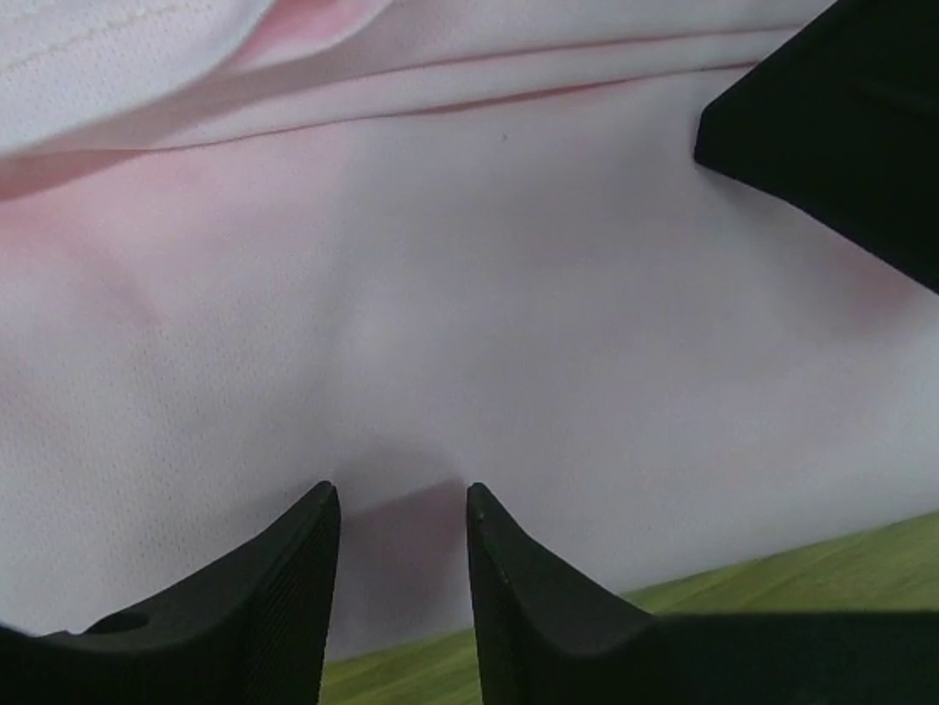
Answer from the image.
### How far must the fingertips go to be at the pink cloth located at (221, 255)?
Approximately 2.5 inches

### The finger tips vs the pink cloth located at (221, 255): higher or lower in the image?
Lower

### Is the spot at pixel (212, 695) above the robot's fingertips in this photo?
No

